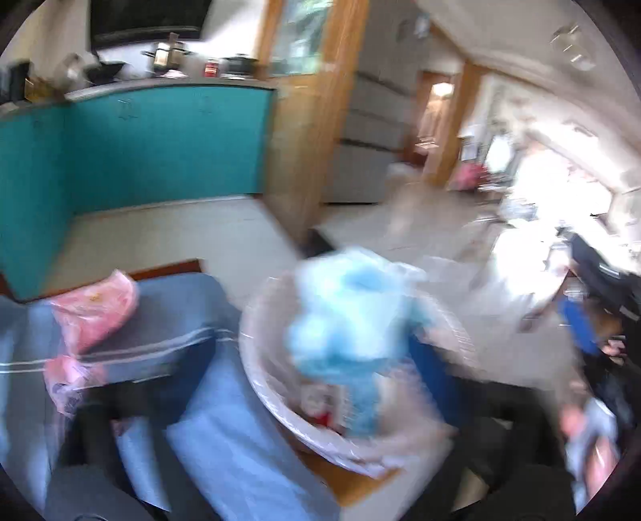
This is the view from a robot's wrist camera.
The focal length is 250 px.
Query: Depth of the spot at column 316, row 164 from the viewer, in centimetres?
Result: Depth: 100cm.
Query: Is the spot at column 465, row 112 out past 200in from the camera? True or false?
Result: false
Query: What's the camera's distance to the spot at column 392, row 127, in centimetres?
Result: Maybe 157cm.
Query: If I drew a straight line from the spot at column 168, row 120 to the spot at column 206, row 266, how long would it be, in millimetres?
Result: ~841mm
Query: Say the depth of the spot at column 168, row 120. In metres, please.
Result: It's 1.01m away.
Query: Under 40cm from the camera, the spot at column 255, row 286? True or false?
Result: false
